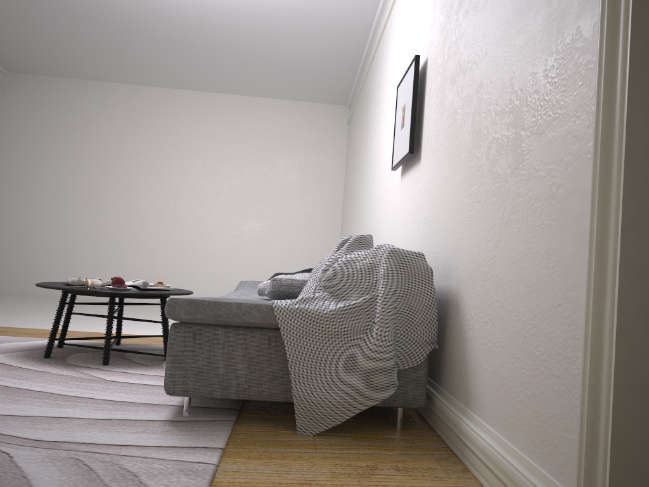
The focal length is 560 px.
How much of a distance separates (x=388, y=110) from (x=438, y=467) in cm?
325

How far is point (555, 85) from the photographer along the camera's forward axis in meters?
1.53

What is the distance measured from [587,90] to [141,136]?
315 inches

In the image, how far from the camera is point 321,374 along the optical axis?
2218 millimetres

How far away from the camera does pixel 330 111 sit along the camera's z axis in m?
8.65

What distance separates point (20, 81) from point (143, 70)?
6.72 feet

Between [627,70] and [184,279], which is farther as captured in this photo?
[184,279]

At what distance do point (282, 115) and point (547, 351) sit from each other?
7.62 metres

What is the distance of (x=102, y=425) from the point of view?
2087 mm

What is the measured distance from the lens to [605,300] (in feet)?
3.90

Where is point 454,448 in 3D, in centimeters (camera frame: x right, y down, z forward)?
(40, 77, 211)

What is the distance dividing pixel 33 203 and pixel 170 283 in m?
2.28

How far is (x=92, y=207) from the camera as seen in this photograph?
8.25 meters

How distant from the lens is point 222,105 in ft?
27.9

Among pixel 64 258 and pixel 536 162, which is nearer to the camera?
pixel 536 162

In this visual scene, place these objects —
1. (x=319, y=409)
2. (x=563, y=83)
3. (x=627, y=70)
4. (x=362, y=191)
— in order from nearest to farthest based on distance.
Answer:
(x=627, y=70) < (x=563, y=83) < (x=319, y=409) < (x=362, y=191)

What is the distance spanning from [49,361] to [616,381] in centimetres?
311

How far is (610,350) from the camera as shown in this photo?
1165 mm

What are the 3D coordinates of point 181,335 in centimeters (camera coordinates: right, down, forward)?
(-66, 36, 225)

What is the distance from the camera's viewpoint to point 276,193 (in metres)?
8.52

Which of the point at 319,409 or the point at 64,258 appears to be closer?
the point at 319,409

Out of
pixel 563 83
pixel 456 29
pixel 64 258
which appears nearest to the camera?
pixel 563 83

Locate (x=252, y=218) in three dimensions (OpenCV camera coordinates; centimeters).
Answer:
(-142, -39, 847)
